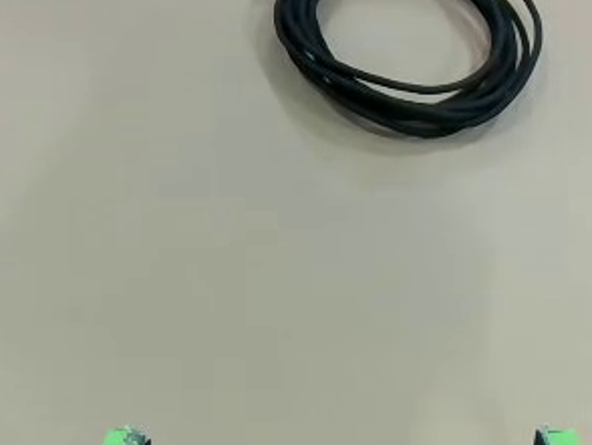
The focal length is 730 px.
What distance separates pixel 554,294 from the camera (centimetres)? It's roughly 33.3cm from the lens.
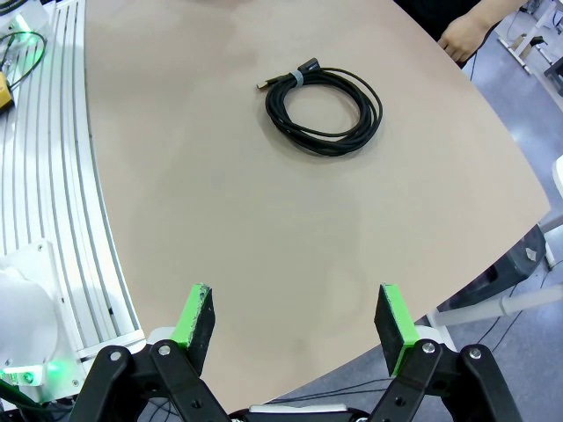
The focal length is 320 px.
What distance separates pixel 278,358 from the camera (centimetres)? It's roughly 27.1cm from the lens.
